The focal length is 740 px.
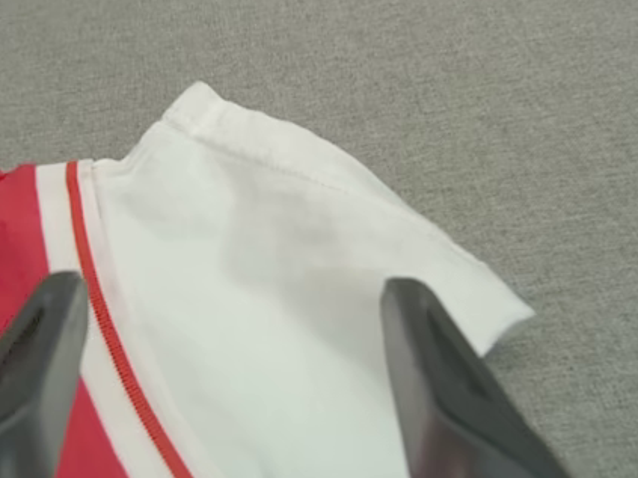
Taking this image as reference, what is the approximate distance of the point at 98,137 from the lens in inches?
9.88

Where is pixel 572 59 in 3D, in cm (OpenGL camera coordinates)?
(8.5, 6.1, -26.5)

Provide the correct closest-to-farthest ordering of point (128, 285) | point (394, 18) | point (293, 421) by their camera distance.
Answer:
point (293, 421), point (128, 285), point (394, 18)

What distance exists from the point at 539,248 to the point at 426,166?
4.2 centimetres

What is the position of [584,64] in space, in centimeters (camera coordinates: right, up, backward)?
(8.9, 5.9, -26.4)

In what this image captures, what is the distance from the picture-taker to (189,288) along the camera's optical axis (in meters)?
0.200

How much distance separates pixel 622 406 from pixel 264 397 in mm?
82

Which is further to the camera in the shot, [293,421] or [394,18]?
[394,18]

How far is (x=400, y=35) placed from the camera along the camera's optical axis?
27.9cm

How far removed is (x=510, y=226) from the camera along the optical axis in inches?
8.45

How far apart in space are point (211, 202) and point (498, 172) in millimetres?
86

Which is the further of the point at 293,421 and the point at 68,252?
the point at 68,252

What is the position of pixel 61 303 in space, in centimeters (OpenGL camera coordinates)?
(-3.4, -0.9, -9.4)

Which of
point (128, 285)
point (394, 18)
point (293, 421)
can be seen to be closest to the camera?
point (293, 421)

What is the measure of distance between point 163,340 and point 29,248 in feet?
0.161

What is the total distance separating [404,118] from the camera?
0.247 m

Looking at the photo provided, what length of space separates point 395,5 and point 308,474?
19.6cm

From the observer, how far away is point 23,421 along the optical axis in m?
0.078

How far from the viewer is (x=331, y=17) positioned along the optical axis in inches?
11.49

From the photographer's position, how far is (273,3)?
0.998ft

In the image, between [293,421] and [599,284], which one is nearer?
[293,421]

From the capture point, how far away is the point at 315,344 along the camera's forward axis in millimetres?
191

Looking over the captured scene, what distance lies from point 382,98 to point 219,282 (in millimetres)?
93
